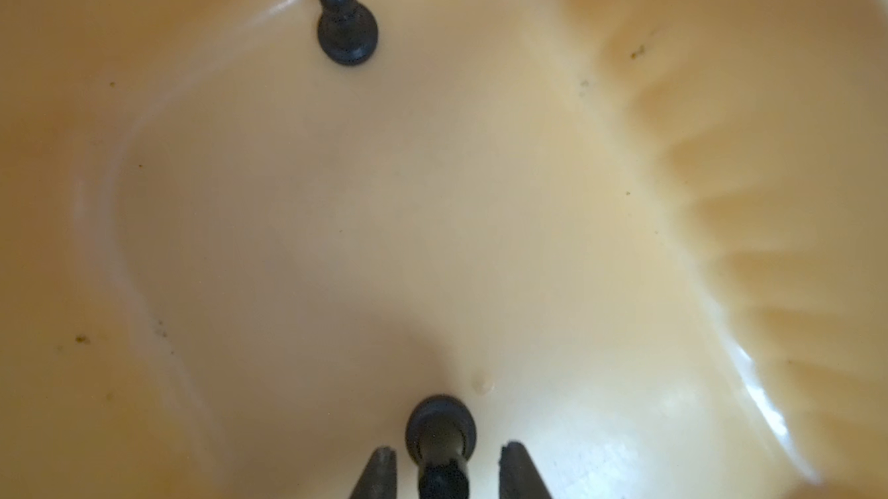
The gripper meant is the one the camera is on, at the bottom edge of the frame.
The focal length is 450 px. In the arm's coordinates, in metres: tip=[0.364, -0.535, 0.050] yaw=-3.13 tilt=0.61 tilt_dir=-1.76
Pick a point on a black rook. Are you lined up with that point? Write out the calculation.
Black rook: at (442, 469)
Going straight down, the gripper lands at: (447, 477)
Offset right in the image ≈ -0.002 m
Offset up in the image ≈ 0.003 m
Image right, in the arm's axes = (cos(yaw), sin(yaw)) = (cos(-3.13), sin(-3.13)) = (-1.000, -0.012)
Image up, in the arm's axes = (-sin(yaw), cos(yaw)) = (0.012, -1.000)
Move = offset right × image right + offset up × image up = -0.002 × (-1.000, -0.012) + 0.003 × (0.012, -1.000) = (0.002, -0.003) m
New position = tip + move = (0.364, -0.535) + (0.002, -0.003) = (0.366, -0.538) m
Length of the move = √(0.002² + (-0.003)²) = 0.004 m
Lined up (within 0.02 m)? 0.004 < 0.02, so yes
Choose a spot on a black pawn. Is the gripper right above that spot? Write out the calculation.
Black pawn: at (345, 22)
Going straight down, the gripper lands at: (447, 477)
Offset right in the image ≈ -0.024 m
Offset up in the image ≈ 0.098 m
Image right, in the arm's axes = (cos(yaw), sin(yaw)) = (cos(-3.13), sin(-3.13)) = (-1.000, -0.012)
Image up, in the arm's axes = (-sin(yaw), cos(yaw)) = (0.012, -1.000)
Move = offset right × image right + offset up × image up = -0.024 × (-1.000, -0.012) + 0.098 × (0.012, -1.000) = (0.025, -0.098) m
New position = tip + move = (0.364, -0.535) + (0.025, -0.098) = (0.389, -0.633) m
Length of the move = √(0.025² + (-0.098)²) = 0.101 m
Lined up (within 0.02 m)? 0.101 ≥ 0.02, so no
